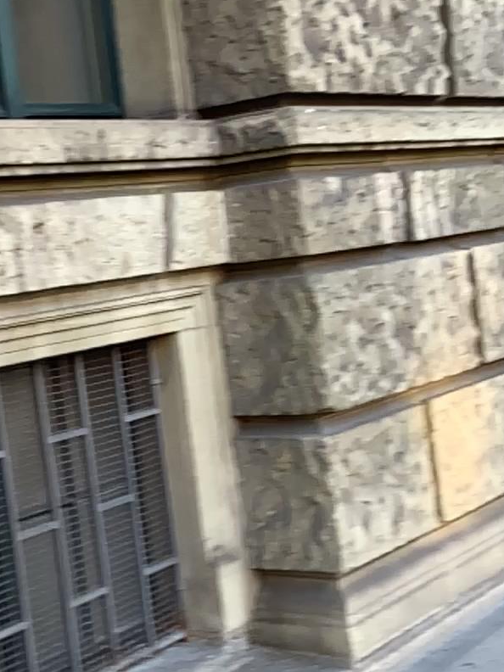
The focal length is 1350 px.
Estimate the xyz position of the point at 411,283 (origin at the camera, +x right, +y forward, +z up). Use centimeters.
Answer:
(56, 473, 18)

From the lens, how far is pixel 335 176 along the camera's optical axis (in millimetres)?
4492

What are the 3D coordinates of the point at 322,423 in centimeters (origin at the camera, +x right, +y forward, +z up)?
(23, 441, -29)

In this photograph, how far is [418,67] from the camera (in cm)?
486

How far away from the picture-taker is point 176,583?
14.3ft

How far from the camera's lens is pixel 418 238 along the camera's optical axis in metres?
4.77

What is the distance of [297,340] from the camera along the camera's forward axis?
4330 millimetres

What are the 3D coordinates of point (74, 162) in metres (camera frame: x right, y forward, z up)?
(-0.50, 3.76, 0.49)

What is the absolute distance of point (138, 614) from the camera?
4.27m

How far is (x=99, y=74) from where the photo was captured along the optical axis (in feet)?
14.6

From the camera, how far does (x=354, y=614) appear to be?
4.44 meters

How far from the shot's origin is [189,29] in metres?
4.29
